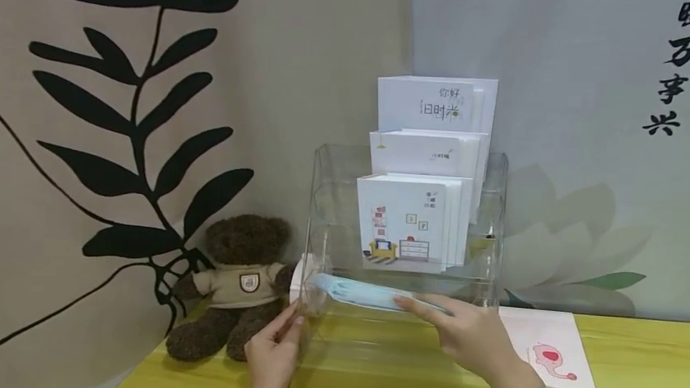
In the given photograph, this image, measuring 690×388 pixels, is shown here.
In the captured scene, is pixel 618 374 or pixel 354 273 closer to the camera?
pixel 618 374

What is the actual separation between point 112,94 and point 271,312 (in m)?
0.413

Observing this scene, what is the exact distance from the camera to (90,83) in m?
0.585

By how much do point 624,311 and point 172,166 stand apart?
85.6 centimetres

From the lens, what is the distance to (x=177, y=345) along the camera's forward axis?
625 mm

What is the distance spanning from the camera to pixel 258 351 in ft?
1.786

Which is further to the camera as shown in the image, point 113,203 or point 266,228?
point 266,228

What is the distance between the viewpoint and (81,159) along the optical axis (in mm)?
602

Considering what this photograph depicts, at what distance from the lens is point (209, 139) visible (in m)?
0.696

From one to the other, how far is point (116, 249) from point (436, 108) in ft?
1.677

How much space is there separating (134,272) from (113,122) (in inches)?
9.33

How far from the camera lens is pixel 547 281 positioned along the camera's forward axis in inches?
26.80

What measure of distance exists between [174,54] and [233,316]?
0.458 metres

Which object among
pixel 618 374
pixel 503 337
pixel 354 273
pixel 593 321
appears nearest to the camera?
pixel 503 337

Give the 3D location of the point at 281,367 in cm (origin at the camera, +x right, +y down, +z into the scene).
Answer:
(-8.3, 25.4, 52.4)

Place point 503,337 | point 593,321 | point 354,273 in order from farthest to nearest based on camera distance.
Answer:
point 354,273 → point 593,321 → point 503,337

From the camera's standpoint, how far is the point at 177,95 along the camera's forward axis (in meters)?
0.647

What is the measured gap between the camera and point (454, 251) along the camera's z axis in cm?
59.9

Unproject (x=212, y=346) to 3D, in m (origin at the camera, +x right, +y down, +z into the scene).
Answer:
(-0.205, 0.266, 0.646)

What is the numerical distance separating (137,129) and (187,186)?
0.118m

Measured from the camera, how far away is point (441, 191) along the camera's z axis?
0.537 metres

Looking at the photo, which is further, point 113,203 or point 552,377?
point 113,203

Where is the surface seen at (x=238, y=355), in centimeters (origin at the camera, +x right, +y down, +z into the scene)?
(-15.7, 26.7, 60.5)
